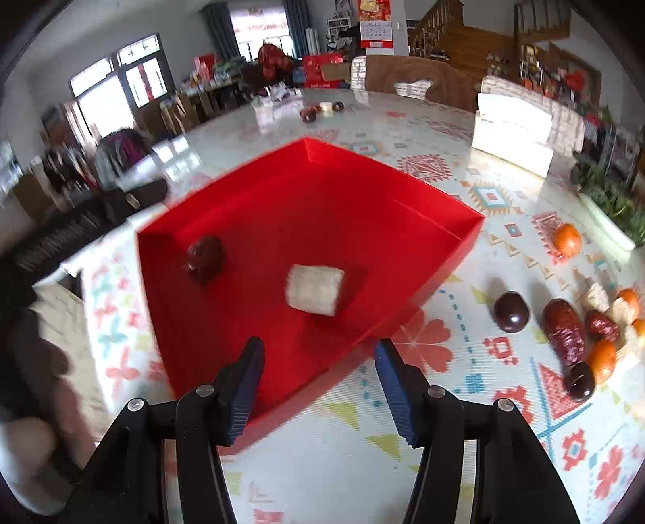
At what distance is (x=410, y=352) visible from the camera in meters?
0.14

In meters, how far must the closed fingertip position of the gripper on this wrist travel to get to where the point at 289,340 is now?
0.03

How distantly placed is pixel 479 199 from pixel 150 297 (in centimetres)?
32.8

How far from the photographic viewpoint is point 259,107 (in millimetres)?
609

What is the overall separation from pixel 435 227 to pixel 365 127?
0.28 meters

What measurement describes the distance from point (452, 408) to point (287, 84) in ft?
12.96

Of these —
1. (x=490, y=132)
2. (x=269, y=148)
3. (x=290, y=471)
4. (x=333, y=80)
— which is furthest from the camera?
(x=333, y=80)

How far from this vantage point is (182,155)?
44.4 centimetres

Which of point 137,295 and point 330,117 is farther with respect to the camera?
point 330,117

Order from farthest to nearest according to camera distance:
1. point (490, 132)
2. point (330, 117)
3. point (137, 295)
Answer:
point (330, 117)
point (490, 132)
point (137, 295)

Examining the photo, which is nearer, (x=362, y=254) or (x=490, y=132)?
(x=362, y=254)

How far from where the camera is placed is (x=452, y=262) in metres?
0.15

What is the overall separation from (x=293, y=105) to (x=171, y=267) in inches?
22.91

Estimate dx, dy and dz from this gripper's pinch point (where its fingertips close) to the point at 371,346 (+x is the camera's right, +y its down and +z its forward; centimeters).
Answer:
(2.9, 0.1, 0.3)

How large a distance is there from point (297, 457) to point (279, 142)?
423 millimetres

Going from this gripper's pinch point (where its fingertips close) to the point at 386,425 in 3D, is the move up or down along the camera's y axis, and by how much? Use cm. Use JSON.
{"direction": "down", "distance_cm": 4.5}

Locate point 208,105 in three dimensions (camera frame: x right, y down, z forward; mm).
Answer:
(-1866, -2926, 3126)

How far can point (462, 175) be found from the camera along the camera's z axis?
0.25 metres

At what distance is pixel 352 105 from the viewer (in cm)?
48.4

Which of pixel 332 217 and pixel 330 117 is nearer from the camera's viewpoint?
pixel 332 217

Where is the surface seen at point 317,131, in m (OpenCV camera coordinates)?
(-0.001, -0.257, 0.380)

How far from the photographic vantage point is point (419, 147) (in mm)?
304

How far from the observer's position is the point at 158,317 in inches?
5.97

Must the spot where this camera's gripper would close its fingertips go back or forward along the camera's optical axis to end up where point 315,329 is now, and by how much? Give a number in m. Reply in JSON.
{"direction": "forward", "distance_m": 0.026}

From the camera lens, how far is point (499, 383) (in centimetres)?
11.4

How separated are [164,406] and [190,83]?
5053 mm

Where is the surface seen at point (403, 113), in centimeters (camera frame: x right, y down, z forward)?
(18.1, -35.2, 42.0)
